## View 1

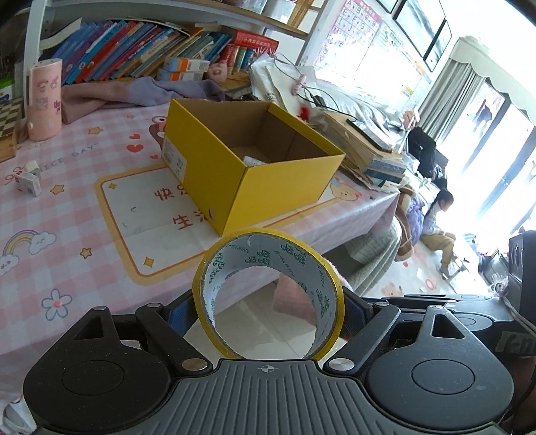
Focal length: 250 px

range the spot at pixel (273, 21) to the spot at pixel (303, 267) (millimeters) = 884
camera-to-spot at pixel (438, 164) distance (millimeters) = 2517
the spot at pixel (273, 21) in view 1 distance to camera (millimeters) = 631
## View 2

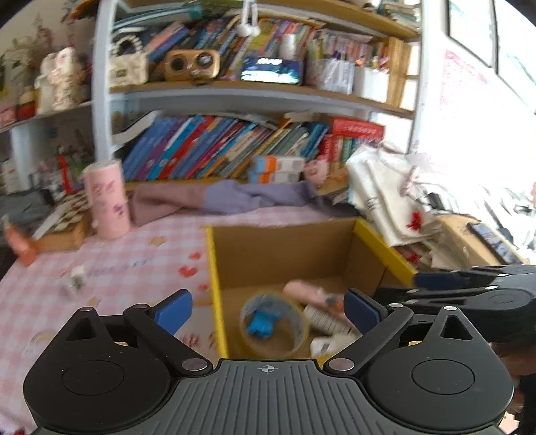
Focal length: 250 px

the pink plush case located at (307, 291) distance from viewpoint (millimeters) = 341
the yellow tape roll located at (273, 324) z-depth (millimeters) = 324
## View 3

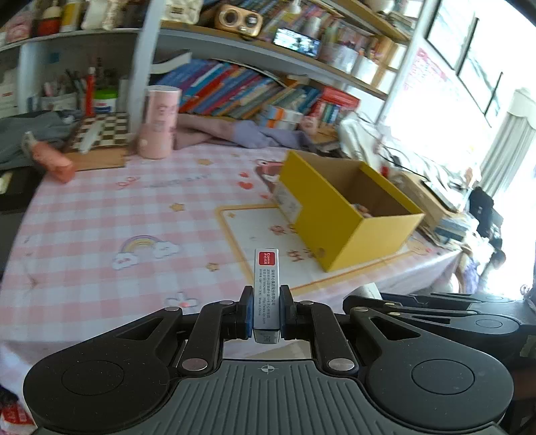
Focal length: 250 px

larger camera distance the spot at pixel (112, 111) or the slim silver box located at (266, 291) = spot at pixel (112, 111)
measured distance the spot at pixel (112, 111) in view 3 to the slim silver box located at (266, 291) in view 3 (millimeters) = 760
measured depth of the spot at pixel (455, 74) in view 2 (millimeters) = 870
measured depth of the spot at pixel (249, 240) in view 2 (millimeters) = 356
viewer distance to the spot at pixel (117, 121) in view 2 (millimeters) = 622
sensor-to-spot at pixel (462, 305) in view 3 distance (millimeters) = 142
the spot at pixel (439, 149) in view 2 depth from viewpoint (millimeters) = 1089
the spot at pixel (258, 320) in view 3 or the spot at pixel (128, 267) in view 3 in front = spot at pixel (258, 320) in view 3
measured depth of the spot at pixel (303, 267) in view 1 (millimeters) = 141
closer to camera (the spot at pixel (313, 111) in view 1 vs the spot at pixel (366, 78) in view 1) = spot at pixel (313, 111) in view 1
